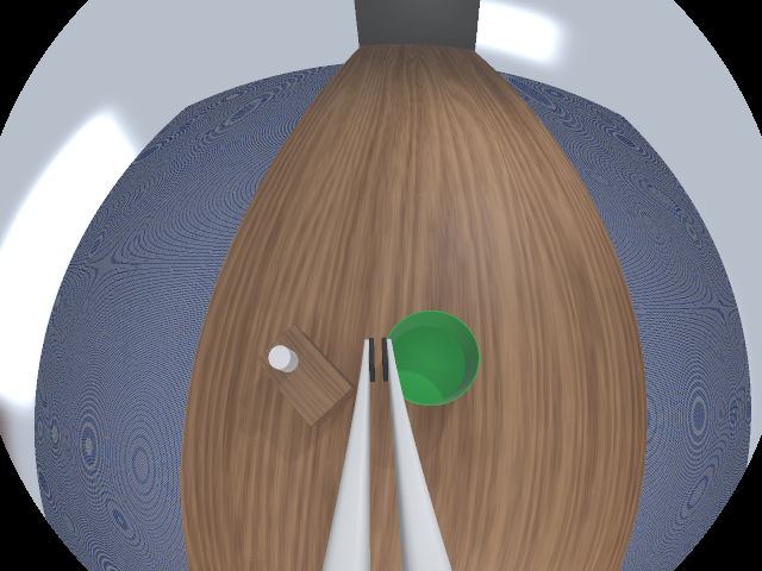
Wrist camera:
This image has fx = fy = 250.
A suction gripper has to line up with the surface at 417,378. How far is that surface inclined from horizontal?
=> 0 degrees
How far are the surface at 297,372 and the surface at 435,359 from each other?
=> 14 centimeters
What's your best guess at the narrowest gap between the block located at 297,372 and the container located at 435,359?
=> 3 centimeters
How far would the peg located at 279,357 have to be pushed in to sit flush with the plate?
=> 2 centimeters
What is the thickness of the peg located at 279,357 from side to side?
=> 2 centimeters
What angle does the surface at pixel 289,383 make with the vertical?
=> 90 degrees
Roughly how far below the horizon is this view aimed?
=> 63 degrees
